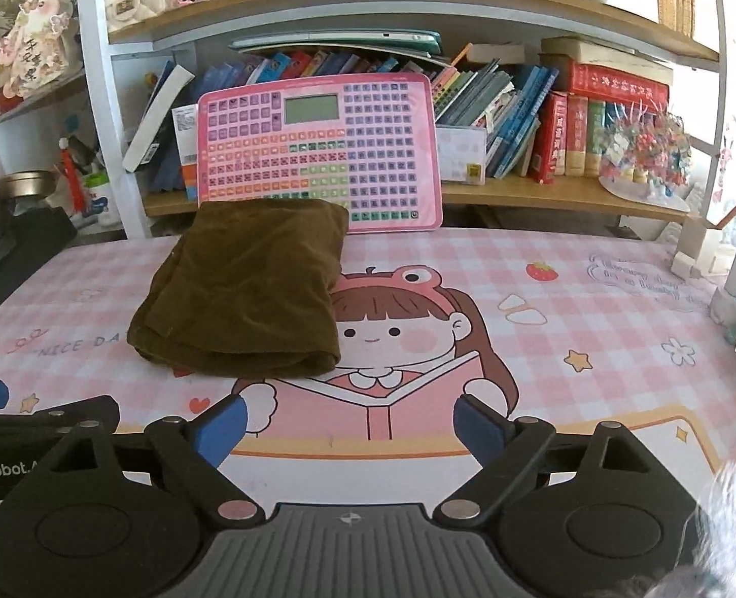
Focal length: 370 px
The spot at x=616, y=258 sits 40.5 centimeters from the camera.
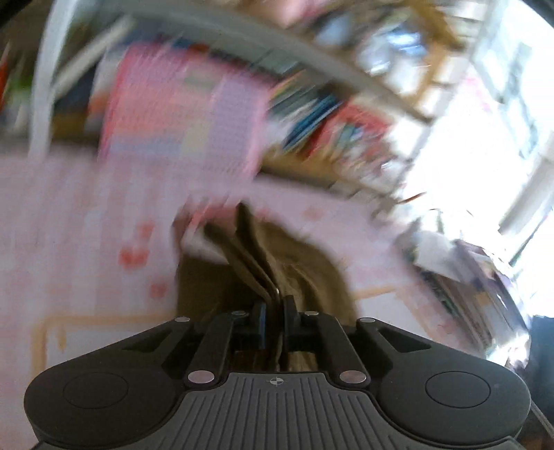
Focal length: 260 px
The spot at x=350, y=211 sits 60.3 centimeters from the camera.
